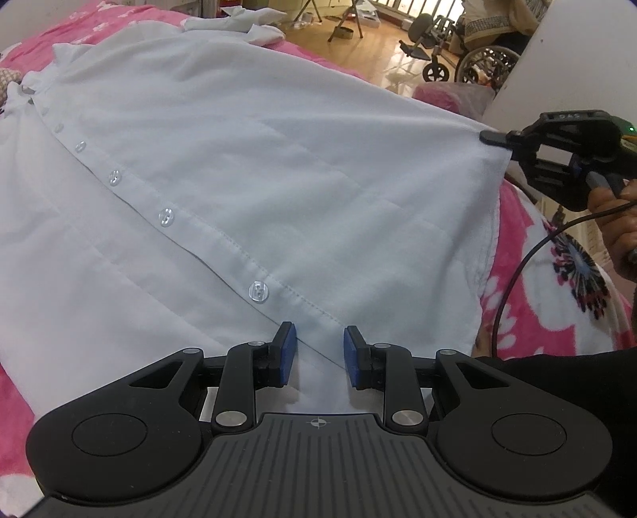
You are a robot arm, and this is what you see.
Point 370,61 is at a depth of 140.1cm.
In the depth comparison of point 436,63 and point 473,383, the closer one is point 473,383.
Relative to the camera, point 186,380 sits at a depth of 7.2cm.
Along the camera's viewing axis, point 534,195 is 94.9cm out.
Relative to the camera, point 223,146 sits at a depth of 18.9cm.
